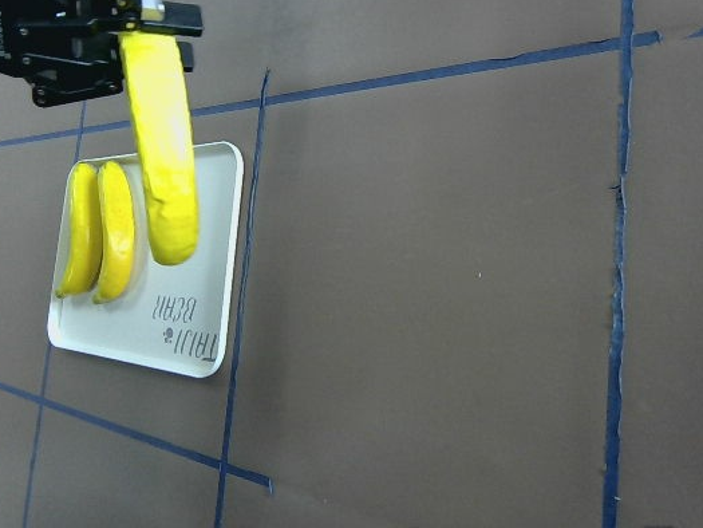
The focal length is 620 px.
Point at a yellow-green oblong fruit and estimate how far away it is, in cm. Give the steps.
Location: (85, 213)
Edges: (76, 294), (91, 165)
Span in pixels = √((91 − 76)² + (294 − 165)²) = 130 px
Actual span ≈ 17.9 cm
Distance from the camera = focal length × actual span / span in pixels = 620 × 17.9 / 130 = 85.4 cm
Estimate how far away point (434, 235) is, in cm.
54.5
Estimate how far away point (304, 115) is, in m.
0.66
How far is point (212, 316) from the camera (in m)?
0.70
